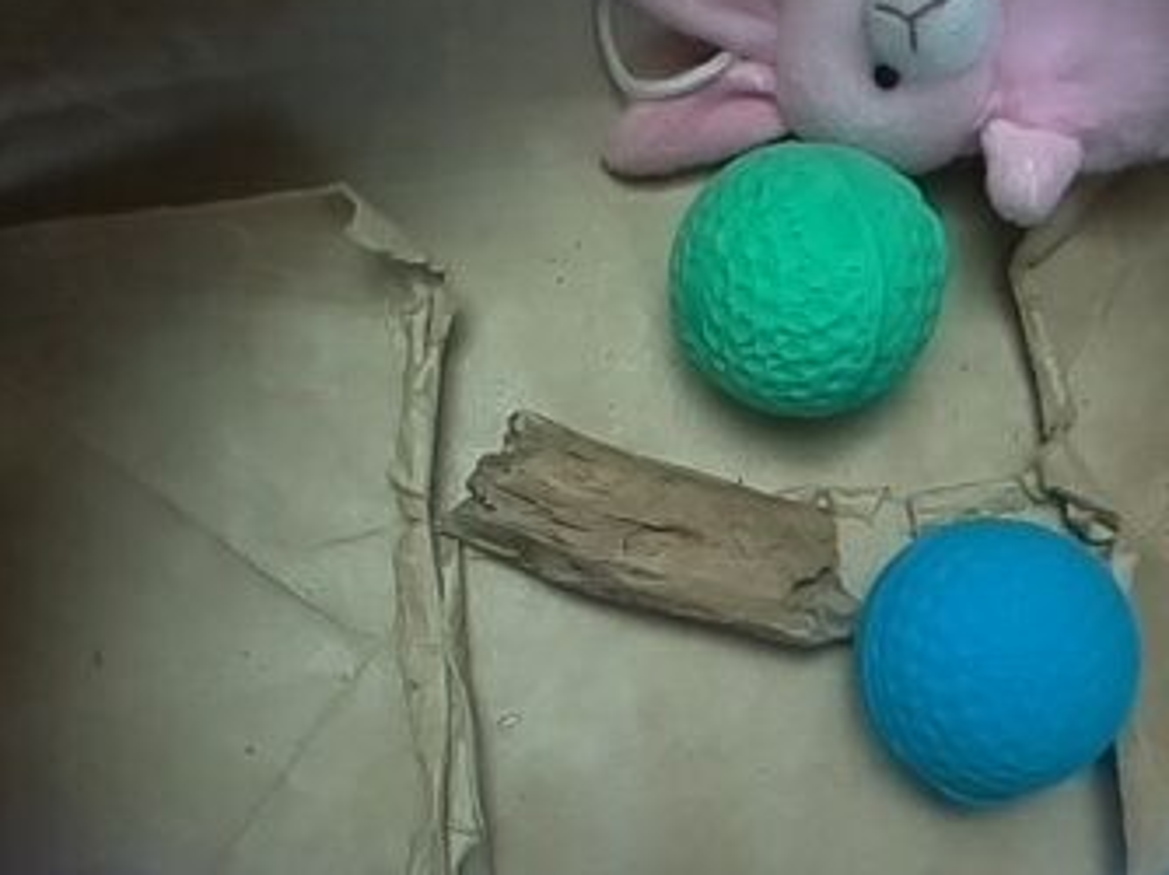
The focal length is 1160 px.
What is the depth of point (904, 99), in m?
0.166
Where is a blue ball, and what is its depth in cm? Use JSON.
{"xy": [995, 663], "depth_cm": 15.6}
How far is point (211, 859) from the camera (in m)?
0.171
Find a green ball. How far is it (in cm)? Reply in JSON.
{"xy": [810, 281], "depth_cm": 15.3}
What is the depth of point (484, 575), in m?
0.180
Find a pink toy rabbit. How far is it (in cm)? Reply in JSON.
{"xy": [950, 22], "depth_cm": 15.5}
